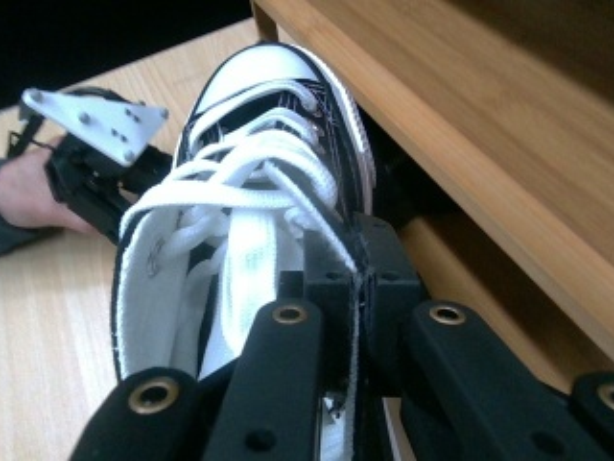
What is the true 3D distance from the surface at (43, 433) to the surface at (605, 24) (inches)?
17.7 inches
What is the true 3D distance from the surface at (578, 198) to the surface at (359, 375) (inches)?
5.1 inches
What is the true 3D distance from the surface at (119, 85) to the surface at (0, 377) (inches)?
14.6 inches
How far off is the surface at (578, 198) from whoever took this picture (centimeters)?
16.2 centimeters
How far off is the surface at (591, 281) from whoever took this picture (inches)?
5.4 inches
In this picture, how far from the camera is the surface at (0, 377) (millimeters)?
334 millimeters
